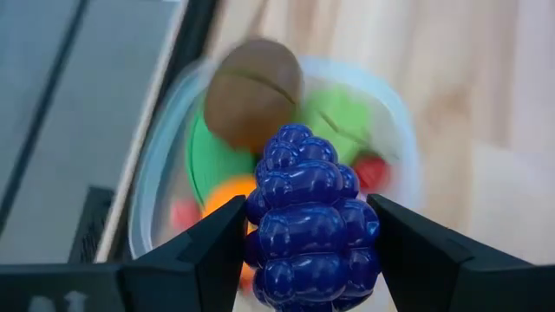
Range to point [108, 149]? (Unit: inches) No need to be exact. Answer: Approximately 49in.
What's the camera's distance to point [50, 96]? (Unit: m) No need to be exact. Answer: Approximately 1.38m.
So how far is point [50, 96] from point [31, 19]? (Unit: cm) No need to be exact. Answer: Approximately 52cm.
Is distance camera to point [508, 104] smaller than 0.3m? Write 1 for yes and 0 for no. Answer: 1
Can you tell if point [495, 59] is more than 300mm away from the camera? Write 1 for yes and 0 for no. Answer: 0
